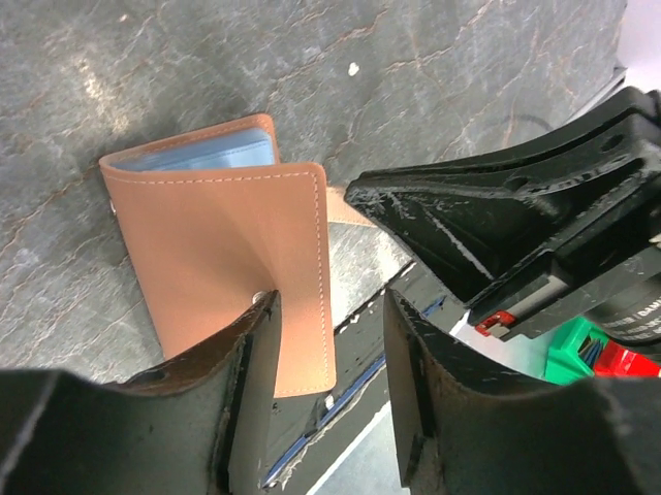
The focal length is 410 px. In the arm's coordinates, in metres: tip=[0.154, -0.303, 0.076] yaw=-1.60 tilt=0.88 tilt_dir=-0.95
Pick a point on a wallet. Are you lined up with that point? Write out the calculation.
Wallet: at (223, 224)
Going straight down, the gripper lands at: (324, 298)
Error right in the image ≈ -0.026 m
Error up in the image ≈ 0.030 m
Image right, in the arm's axes = (cos(yaw), sin(yaw)) = (cos(-1.60), sin(-1.60)) = (-0.029, -1.000)
Image up, in the arm's axes = (-sin(yaw), cos(yaw)) = (1.000, -0.029)
Move = error right * image right + error up * image up = -0.026 * (-0.029, -1.000) + 0.030 * (1.000, -0.029) = (0.031, 0.025) m
Goal = tip + move = (0.154, -0.303) + (0.031, 0.025) = (0.185, -0.278) m
Distance to move = sqrt(0.031^2 + 0.025^2) = 0.040 m
Lined up (within 0.02 m)? 0.040 >= 0.02, so no
